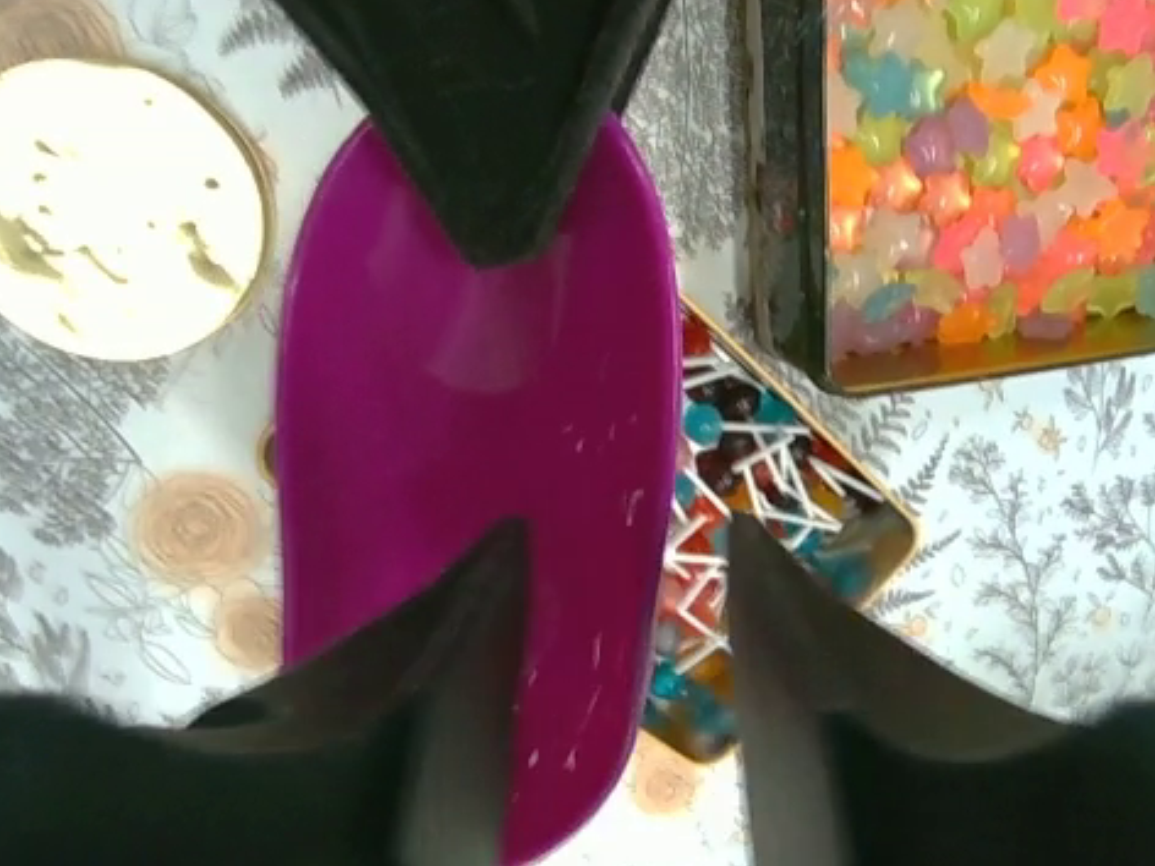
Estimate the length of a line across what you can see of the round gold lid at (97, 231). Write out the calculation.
Real size: about 8.3 cm
Edge pixels: (78, 356), (123, 64)
Size in pixels = sqrt((123 - 78)^2 + (356 - 64)^2) = 295 px
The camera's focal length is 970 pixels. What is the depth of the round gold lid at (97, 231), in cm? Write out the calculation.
Distance = focal length * real size / size in pixels = 970 * 8.3 / 295 = 27.3 cm
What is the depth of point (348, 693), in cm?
8.0
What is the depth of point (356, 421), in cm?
14.3
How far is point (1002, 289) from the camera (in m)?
0.346
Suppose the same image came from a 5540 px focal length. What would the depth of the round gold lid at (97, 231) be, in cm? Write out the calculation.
Distance = focal length * real size / size in pixels = 5540 * 8.3 / 295 = 155.9 cm
